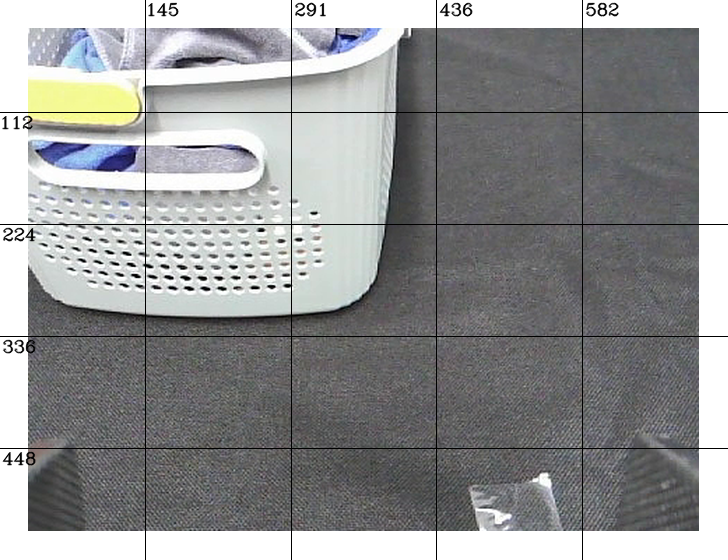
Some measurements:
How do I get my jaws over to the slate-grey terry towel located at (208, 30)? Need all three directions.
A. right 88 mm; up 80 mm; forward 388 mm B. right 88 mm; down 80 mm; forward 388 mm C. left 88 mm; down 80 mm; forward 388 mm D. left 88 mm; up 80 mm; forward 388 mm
D
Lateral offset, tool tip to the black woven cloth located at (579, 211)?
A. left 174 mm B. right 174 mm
B
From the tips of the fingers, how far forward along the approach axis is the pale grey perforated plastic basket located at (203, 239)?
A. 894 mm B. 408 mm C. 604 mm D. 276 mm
D
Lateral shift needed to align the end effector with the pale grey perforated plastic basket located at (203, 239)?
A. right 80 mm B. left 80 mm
B
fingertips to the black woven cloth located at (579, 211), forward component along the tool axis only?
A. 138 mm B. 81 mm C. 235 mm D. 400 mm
D
